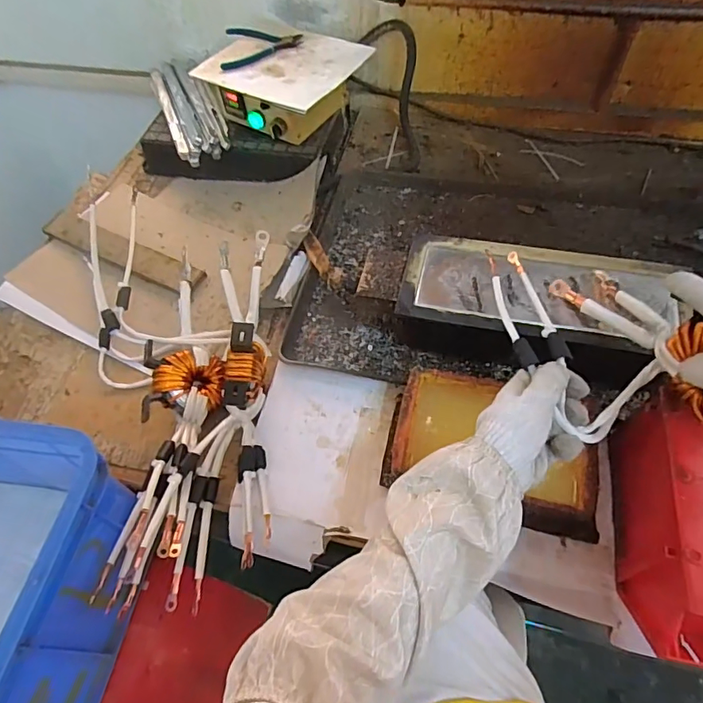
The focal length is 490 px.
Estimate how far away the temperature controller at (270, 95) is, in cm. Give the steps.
Endpoints: (193, 68), (344, 106)
True span ≈ 27.0 cm
Span in the image = √((344 − 193)² + (106 − 68)²) = 156 px
Distance = focal length × true span / span in the image = 490 × 27.0 / 156 = 84.8 cm
